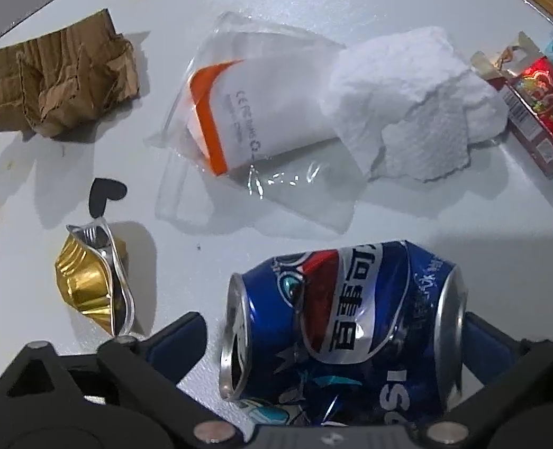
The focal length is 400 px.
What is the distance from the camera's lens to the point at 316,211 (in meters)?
0.202

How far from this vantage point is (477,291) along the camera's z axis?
0.593ft

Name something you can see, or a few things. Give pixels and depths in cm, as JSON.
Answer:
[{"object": "red foil carton", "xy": [543, 109], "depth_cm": 18.5}, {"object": "crumpled white paper towel", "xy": [411, 115], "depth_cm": 17.8}, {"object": "crushed gold foil cup", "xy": [91, 278], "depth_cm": 17.3}, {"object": "dented blue Pepsi can", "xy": [343, 331], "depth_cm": 12.1}]

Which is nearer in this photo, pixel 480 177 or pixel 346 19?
pixel 480 177

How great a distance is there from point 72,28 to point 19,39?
0.384 ft

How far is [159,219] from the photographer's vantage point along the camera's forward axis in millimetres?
208

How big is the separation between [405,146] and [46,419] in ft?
0.605

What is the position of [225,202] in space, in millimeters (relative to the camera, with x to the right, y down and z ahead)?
(-27, -12, 208)

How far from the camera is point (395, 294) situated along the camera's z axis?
0.123 metres

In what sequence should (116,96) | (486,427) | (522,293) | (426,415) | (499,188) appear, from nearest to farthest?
(486,427), (426,415), (522,293), (499,188), (116,96)

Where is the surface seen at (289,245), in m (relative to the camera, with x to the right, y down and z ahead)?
(0.006, 0.010, 0.197)

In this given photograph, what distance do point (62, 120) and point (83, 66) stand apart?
0.116ft

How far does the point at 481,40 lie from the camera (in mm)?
239

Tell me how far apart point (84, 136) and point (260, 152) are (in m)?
0.127

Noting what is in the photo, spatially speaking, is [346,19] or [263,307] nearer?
[263,307]

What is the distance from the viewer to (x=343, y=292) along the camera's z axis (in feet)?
0.410

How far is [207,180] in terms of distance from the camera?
0.699 feet

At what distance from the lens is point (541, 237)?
0.613ft
